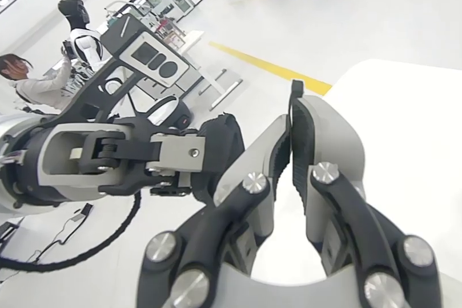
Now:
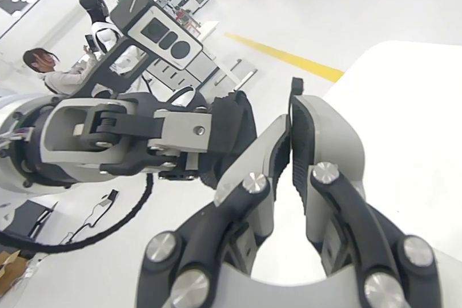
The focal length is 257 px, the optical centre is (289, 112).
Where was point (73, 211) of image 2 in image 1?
[41, 227]
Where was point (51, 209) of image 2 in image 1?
[16, 225]
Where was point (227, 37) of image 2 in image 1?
[212, 46]
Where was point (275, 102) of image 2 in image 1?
[261, 110]
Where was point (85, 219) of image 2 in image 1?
[55, 236]
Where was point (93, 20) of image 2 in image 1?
[73, 27]
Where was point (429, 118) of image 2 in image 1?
[409, 135]
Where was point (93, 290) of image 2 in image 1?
out of view
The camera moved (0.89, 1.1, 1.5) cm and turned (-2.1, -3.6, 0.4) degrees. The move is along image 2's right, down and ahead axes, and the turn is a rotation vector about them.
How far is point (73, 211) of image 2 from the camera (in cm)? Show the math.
In image 1: (41, 227)
Lens distortion: small
Without the rotation = (41, 227) rotated by (2.1, 3.6, -0.4) degrees = (74, 211)
Shift in x = 74 - 73 = 1 px, too small to triangulate
Depth by eye: about 351.0 cm
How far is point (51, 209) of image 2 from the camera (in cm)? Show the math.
In image 1: (16, 225)
Lens distortion: small
Without the rotation = (16, 225) rotated by (2.1, 3.6, -0.4) degrees = (53, 209)
Shift in x = 53 - 51 = 2 px, too small to triangulate
Depth by eye: about 416.3 cm
